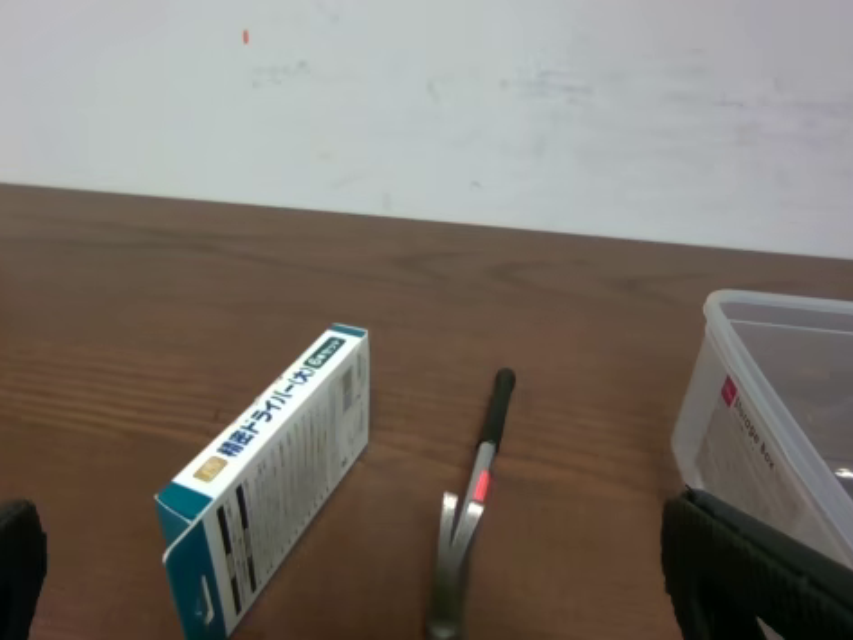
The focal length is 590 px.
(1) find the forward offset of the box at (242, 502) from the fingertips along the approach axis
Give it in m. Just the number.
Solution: 0.101
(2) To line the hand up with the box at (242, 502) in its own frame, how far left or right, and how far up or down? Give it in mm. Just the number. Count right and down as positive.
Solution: (-49, 92)
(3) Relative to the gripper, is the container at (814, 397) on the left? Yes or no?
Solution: No.
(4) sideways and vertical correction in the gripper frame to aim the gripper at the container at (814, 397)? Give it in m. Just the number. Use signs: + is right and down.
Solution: (0.242, 0.107)
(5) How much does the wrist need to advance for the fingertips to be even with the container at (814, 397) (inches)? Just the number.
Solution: 7.6
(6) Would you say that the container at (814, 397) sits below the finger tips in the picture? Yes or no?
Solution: No.
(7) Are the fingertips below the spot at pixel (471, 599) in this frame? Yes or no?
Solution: No.
